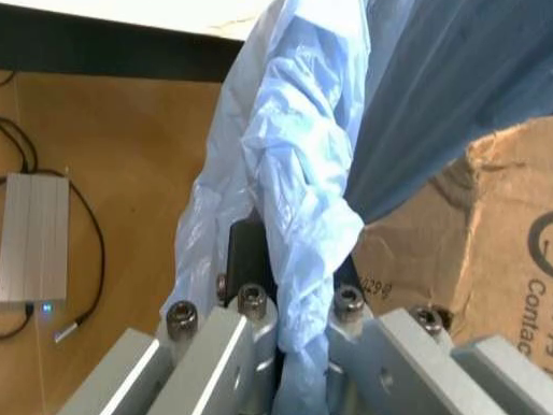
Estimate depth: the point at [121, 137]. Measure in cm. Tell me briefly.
The point at [121, 137] has a depth from the camera of 103.3 cm.
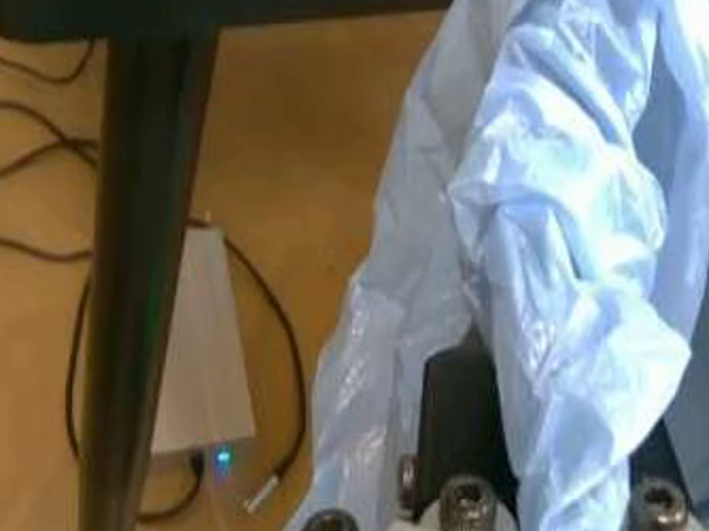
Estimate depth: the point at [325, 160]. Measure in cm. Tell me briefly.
The point at [325, 160] has a depth from the camera of 119.9 cm.
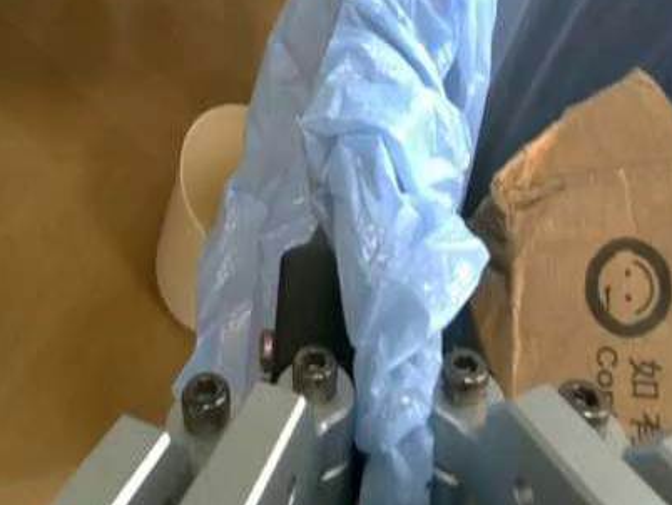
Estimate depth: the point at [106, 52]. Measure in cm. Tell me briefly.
The point at [106, 52] has a depth from the camera of 103.9 cm.
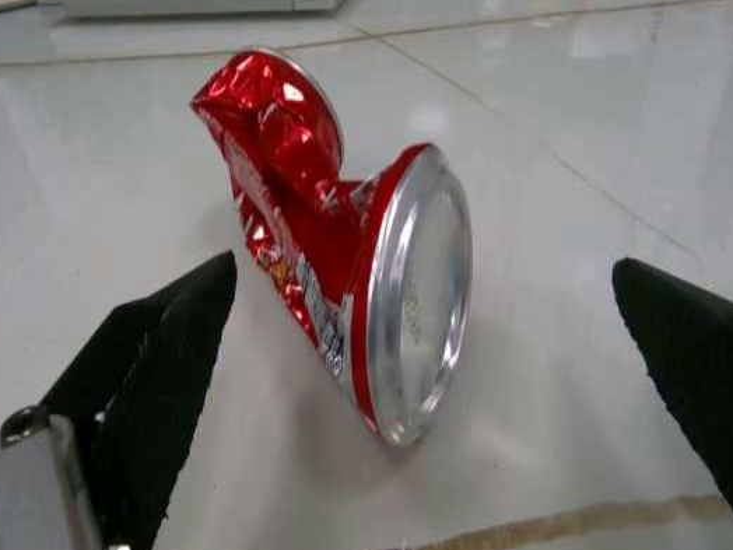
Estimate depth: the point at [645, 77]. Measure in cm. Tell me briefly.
The point at [645, 77] has a depth from the camera of 24.3 cm.
